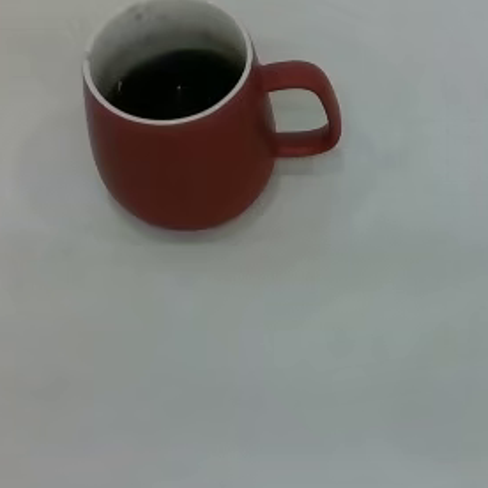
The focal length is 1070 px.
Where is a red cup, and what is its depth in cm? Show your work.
Position in the image: (186, 126)
Endpoints: (127, 9), (260, 193)
Apparent size = sqrt((260 - 127)**2 + (193 - 9)**2) = 227 px
True size ~ 11.2 cm
Depth = focal length * true size / apparent size = 1070 * 11.2 / 227 = 52.8 cm
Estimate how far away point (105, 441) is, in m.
0.508
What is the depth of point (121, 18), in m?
0.521
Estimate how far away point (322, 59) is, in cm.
62.4
